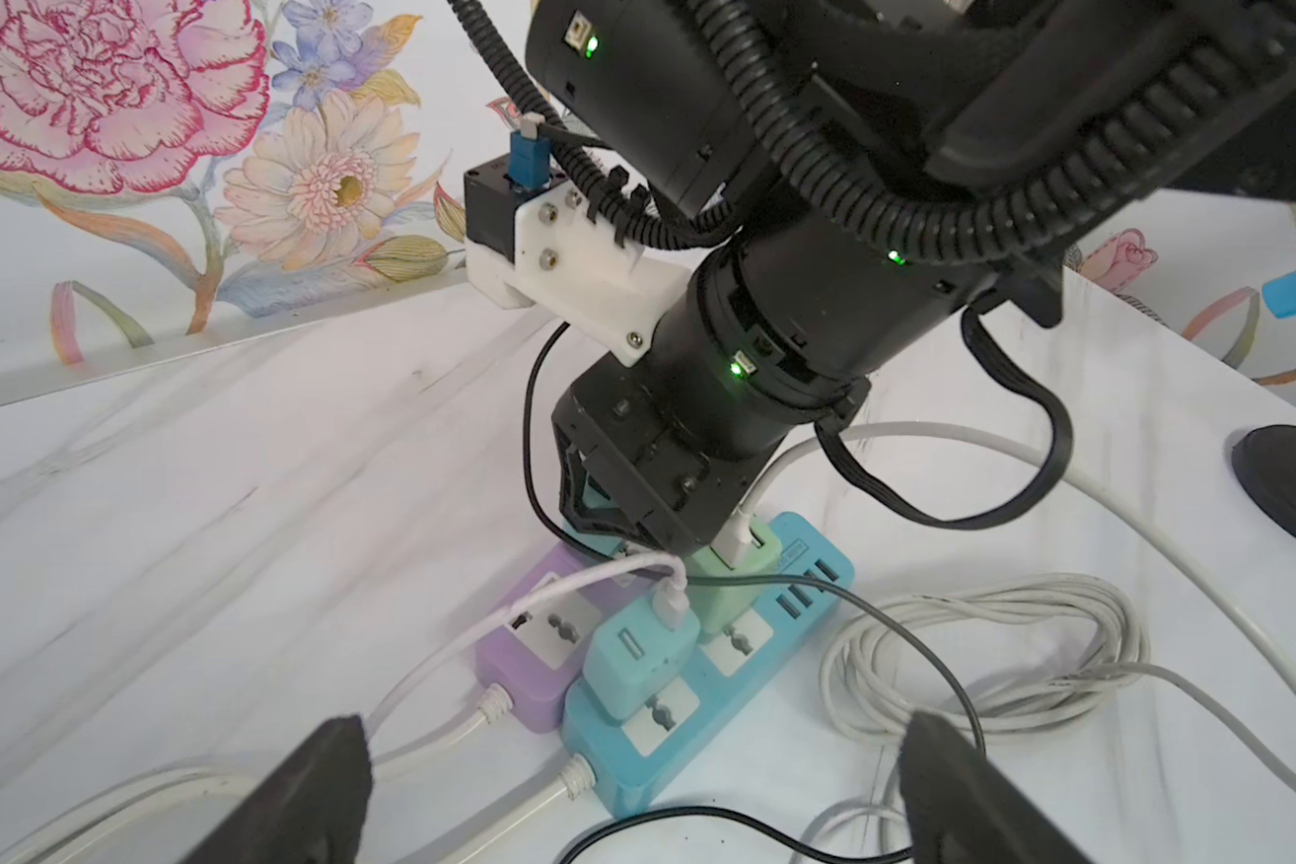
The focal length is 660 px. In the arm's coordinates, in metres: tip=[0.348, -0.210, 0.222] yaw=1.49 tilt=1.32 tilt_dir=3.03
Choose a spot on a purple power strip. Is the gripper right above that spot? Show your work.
Purple power strip: pixel (531, 656)
Where the gripper would land: below the picture
Gap right in the picture ≈ -0.025 m
Gap up in the picture ≈ 0.104 m
Picture right, in the arm's axes = (cos(yaw), sin(yaw)) = (cos(1.49), sin(1.49)) = (0.081, 0.997)
Picture up, in the arm's axes = (-sin(yaw), cos(yaw)) = (-0.997, 0.081)
Move = gap right × picture right + gap up × picture up = -0.025 × (0.081, 0.997) + 0.104 × (-0.997, 0.081) = (-0.106, -0.017) m
Goal = tip + move = (0.348, -0.210) + (-0.106, -0.017) = (0.242, -0.227) m
Length of the move = √((-0.106)² + (-0.017)²) = 0.107 m
Lined up (within 0.02 m)? 0.107 ≥ 0.02, so no
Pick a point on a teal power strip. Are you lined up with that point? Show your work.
Teal power strip: pixel (636, 751)
Where the gripper would land: below the picture
Gap right in the picture ≈ 0.020 m
Gap up in the picture ≈ 0.070 m
Picture right, in the arm's axes = (cos(yaw), sin(yaw)) = (cos(1.49), sin(1.49)) = (0.081, 0.997)
Picture up, in the arm's axes = (-sin(yaw), cos(yaw)) = (-0.997, 0.081)
Move = gap right × picture right + gap up × picture up = 0.020 × (0.081, 0.997) + 0.070 × (-0.997, 0.081) = (-0.068, 0.026) m
Goal = tip + move = (0.348, -0.210) + (-0.068, 0.026) = (0.280, -0.184) m
Length of the move = √((-0.068)² + 0.026²) = 0.073 m
Lined up (within 0.02 m)? 0.073 ≥ 0.02, so no
